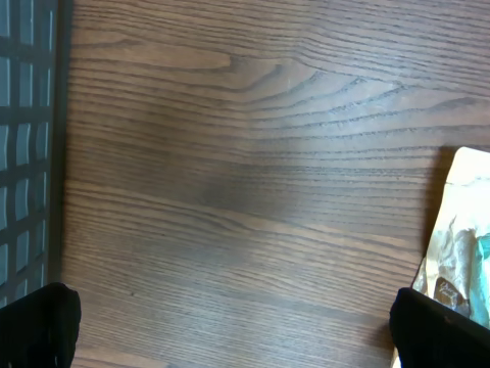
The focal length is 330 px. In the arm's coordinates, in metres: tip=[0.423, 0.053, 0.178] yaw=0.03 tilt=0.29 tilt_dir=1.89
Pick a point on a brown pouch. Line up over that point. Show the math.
Brown pouch: at (461, 210)
Where the gripper would land: (248, 186)
Offset right in the picture ≈ 0.156 m
Offset up in the picture ≈ -0.008 m
Picture right, in the arm's axes = (cos(yaw), sin(yaw)) = (cos(0.03), sin(0.03)) = (1.000, 0.030)
Picture up, in the arm's axes = (-sin(yaw), cos(yaw)) = (-0.030, 1.000)
Move = offset right × picture right + offset up × picture up = 0.156 × (1.000, 0.030) + (-0.008) × (-0.030, 1.000) = (0.156, -0.003) m
Target = tip + move = (0.423, 0.053) + (0.156, -0.003) = (0.579, 0.050) m
Length of the move = √(0.156² + (-0.003)²) = 0.156 m
Lined up to begin with (within 0.02 m)? 0.156 ≥ 0.02, so no
